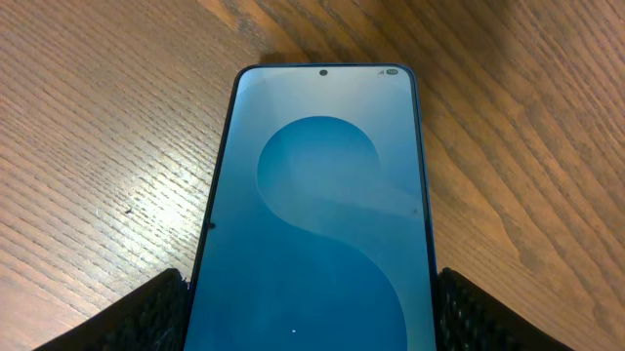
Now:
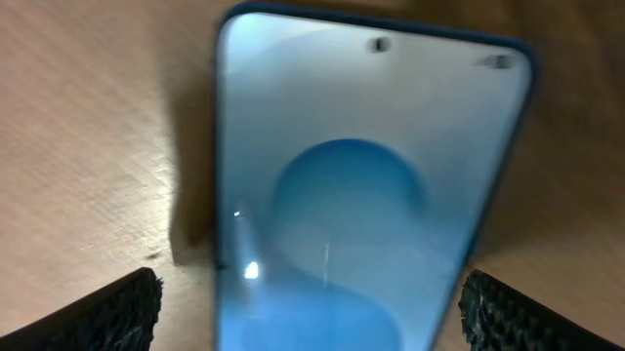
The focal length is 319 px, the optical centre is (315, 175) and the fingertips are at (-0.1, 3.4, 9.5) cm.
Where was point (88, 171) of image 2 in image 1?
[86, 158]
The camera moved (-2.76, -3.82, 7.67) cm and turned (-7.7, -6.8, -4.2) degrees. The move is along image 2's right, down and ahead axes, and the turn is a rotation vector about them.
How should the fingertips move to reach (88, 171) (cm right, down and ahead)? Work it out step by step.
Match in image 1: (86, 158)
Lens distortion: small
Corrected for the turn = (86, 158) rotated by (7.7, 6.8, 4.2) degrees = (139, 103)
Disparity in y = 103 - 171 = -68 px
Pixels from centre = 103 - 175 = -72 px
Depth = (focal length · move down - pixels from centre · move ahead) / disparity = (319 · (-3.82) - (-72) · 7.67) / (-68) = (-1218.58 - (-552.24)) / (-68) = -666.34 / (-68) = 9.8 cm
Right of the camera = (x - centre x) · depth / focal length = (88 - 315) · 9.8 / 319 = -7.0 cm
Down from the camera = (y - centre y) · depth / focal length = (171 - 175) · 9.8 / 319 = -0.1 cm
Offset = (right, down, depth) - fingertips = (-7.0, -0.1, 9.8) - (-0.1, 3.4, 9.5) = (-6.9, -3.5, 0.3) cm
Would the fingertips close on that exact spot? no
